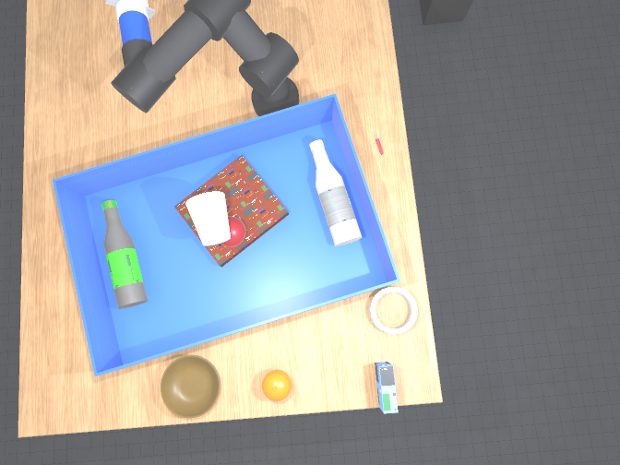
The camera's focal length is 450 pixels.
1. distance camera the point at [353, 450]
163.0 cm.
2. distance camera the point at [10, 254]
177.2 cm.
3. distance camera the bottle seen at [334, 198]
94.8 cm.
